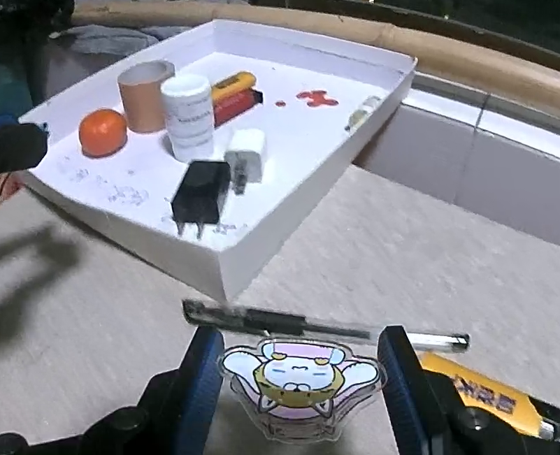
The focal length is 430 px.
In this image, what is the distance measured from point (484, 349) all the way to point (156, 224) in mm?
209

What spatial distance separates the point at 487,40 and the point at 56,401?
0.498 meters

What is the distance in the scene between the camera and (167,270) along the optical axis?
0.236 metres

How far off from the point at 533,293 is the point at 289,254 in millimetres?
148

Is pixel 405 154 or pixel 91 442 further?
pixel 405 154

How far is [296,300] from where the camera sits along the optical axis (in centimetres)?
22.7

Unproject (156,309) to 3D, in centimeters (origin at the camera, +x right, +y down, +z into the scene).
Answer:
(-6.7, 4.4, 22.3)

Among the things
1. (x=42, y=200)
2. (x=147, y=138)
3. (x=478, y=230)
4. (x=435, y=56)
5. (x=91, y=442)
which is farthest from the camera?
(x=435, y=56)

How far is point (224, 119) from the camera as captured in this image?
14.07 inches

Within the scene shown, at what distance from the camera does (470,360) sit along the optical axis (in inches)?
7.59

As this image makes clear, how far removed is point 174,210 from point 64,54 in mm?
575

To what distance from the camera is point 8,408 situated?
17.4 centimetres

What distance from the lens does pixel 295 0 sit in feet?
1.646

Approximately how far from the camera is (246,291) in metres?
0.232

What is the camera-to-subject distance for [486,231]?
0.846 ft

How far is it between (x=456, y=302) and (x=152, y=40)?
1.659 feet

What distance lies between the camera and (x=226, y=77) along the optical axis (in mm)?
406

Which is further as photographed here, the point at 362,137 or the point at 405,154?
the point at 405,154

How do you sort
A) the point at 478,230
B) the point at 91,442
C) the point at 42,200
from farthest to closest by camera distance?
the point at 42,200 > the point at 478,230 > the point at 91,442

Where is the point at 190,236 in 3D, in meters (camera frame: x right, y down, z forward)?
(-0.055, 0.006, 0.261)

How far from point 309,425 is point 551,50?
46.4 cm

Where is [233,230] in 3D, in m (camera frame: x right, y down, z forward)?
(-0.028, 0.002, 0.265)

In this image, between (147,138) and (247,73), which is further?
(247,73)
